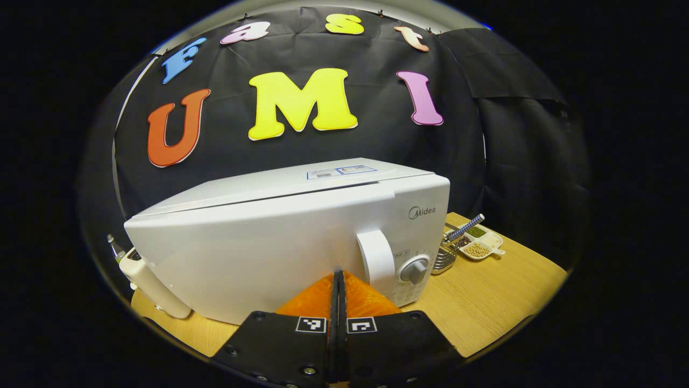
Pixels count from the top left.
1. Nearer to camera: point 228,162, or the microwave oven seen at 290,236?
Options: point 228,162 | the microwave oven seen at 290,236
the microwave oven seen at 290,236
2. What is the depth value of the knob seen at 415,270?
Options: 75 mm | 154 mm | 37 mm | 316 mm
154 mm
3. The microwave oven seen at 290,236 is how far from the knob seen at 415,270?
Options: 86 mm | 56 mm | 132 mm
132 mm
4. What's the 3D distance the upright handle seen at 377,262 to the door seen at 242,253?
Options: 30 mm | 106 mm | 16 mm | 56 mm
106 mm
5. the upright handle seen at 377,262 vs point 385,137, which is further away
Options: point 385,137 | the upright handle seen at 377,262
point 385,137
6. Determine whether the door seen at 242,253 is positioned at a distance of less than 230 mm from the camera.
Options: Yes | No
Yes
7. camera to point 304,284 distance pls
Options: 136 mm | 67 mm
136 mm
